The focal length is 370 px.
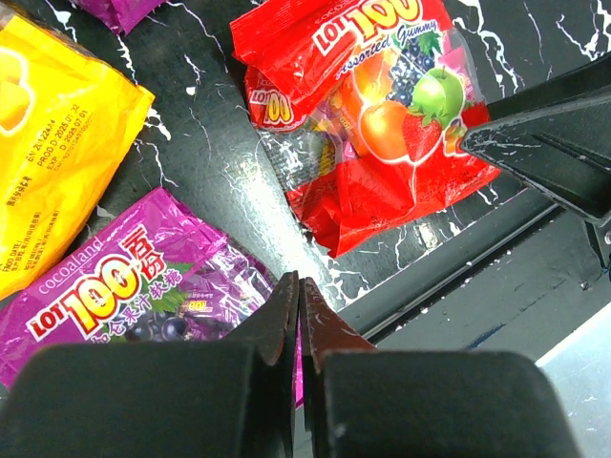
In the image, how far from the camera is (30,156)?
162 millimetres

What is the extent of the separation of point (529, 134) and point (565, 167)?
0.081ft

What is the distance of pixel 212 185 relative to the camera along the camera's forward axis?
260 millimetres

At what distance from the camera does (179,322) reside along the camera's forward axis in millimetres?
216

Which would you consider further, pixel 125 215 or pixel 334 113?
pixel 334 113

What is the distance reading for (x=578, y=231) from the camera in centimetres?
36.3

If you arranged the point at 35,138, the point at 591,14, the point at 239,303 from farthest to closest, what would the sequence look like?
the point at 591,14
the point at 239,303
the point at 35,138

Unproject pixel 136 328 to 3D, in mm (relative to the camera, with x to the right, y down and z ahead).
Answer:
(-97, 55, 211)

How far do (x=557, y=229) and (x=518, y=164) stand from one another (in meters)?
0.207

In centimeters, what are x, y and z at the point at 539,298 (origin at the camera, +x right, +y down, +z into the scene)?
(22.5, 6.3, 35.6)

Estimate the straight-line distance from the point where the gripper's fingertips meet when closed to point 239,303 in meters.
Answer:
0.091

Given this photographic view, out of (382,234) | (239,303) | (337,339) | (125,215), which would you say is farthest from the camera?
(382,234)

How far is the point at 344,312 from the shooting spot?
99 millimetres

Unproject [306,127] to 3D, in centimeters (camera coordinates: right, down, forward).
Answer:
(0.0, -7.7, 27.4)

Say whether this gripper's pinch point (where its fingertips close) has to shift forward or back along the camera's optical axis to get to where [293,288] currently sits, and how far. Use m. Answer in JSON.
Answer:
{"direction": "back", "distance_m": 0.022}

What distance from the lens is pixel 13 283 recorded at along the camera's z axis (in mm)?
182

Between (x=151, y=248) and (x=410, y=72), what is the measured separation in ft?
0.588

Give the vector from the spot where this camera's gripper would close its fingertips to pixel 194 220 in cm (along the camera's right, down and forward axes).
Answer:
(-6.4, -2.6, 6.7)

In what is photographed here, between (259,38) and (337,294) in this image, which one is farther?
(259,38)

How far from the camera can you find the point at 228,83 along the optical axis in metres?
0.255

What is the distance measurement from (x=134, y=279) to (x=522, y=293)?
1.098ft

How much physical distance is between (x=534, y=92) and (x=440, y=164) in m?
0.089

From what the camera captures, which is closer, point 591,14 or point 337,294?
point 337,294

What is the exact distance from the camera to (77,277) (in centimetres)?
20.4

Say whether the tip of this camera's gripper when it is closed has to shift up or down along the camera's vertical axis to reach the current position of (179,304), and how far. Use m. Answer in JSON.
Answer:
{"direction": "down", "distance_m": 0.023}

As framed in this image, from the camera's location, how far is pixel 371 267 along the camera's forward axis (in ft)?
0.997

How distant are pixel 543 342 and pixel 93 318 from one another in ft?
1.280
